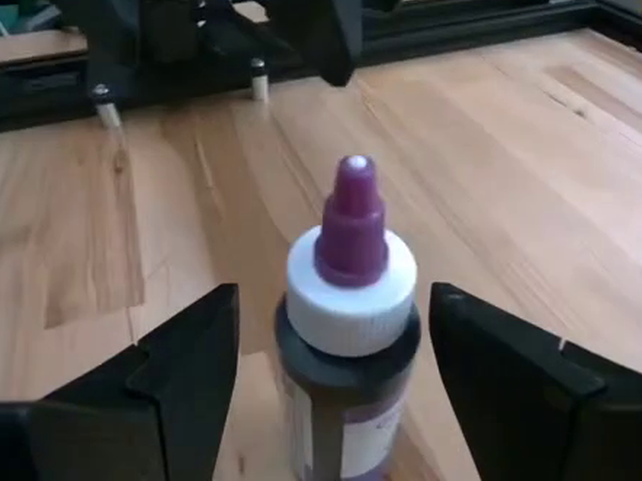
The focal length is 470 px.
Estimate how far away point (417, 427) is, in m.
0.166
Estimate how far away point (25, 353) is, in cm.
19.3
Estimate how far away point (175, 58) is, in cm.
32.4
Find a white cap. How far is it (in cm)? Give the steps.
Pixel: (347, 320)
Edges: (288, 290), (413, 295)
Apparent span = √((413 - 288)² + (295 - 290)²) = 125 px
Real span ≈ 2.5 cm
Depth = focal length × real span / apparent span = 470 × 2.5 / 125 = 9.4 cm
